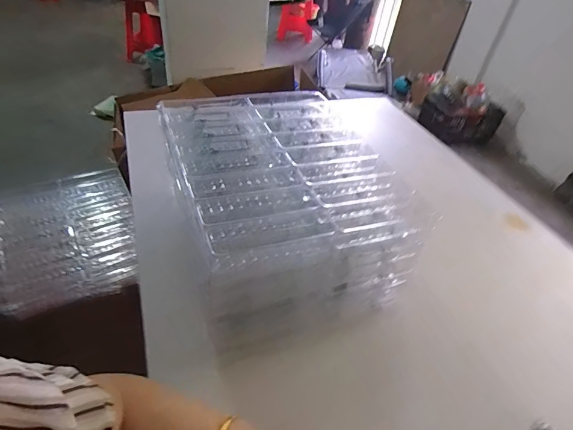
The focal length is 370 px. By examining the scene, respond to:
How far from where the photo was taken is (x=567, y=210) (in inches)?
89.59

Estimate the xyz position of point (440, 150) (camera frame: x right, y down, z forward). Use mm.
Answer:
(521, -218, 1241)

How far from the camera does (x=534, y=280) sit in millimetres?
738

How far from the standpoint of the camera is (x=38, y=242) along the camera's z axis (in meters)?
0.961

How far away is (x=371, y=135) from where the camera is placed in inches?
51.64

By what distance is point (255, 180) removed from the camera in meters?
0.579

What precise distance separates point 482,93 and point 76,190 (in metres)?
2.469

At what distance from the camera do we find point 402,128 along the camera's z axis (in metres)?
1.271

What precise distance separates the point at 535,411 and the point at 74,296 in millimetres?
944

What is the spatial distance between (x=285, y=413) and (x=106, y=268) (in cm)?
58.1

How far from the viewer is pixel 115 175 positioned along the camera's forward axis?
43.66 inches

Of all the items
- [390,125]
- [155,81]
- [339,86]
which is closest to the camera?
[390,125]

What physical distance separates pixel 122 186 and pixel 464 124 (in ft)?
7.514

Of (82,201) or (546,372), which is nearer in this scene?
(546,372)

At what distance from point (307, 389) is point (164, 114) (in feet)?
1.779

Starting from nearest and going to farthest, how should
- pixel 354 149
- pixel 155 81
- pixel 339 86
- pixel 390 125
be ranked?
1. pixel 354 149
2. pixel 390 125
3. pixel 155 81
4. pixel 339 86

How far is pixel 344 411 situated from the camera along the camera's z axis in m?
0.589

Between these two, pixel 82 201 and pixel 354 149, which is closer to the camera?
pixel 354 149

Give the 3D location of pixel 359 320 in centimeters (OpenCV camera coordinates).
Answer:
(12.3, 17.8, 62.4)

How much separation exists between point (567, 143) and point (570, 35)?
2.087 feet

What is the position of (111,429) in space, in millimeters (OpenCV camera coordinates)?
(-184, 225, 386)

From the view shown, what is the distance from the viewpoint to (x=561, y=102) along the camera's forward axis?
2317mm

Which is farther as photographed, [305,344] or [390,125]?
[390,125]
